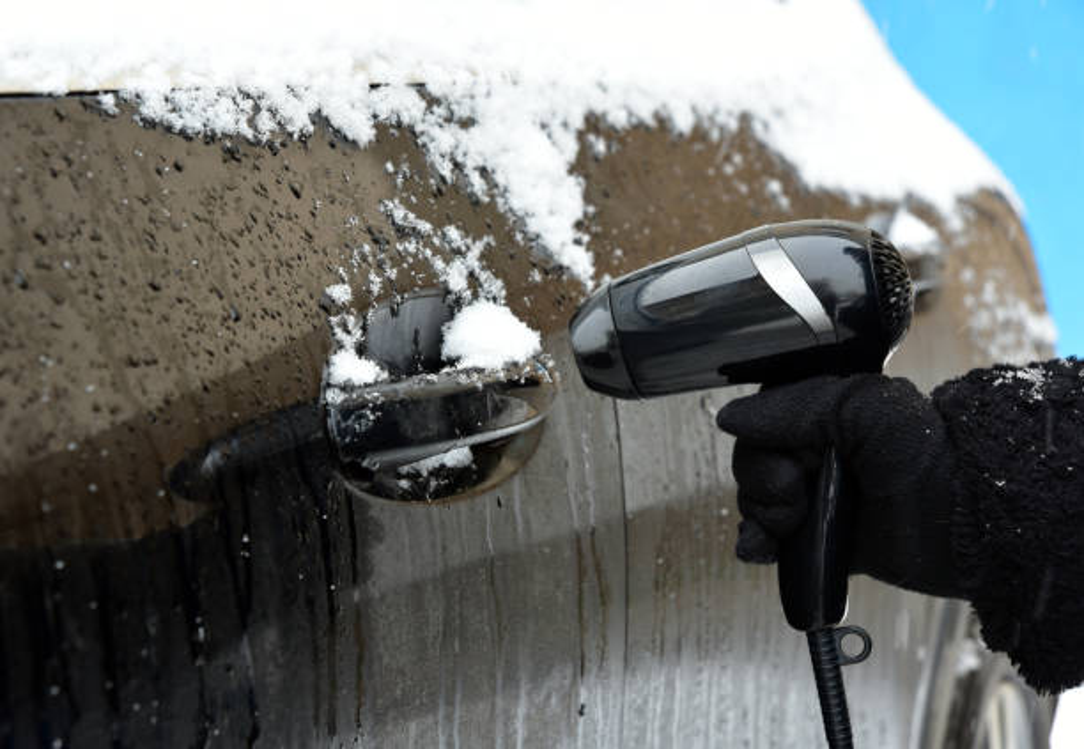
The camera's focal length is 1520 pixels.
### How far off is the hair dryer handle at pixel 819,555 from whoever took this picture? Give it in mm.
849

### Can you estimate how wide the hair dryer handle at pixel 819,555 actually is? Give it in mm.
39

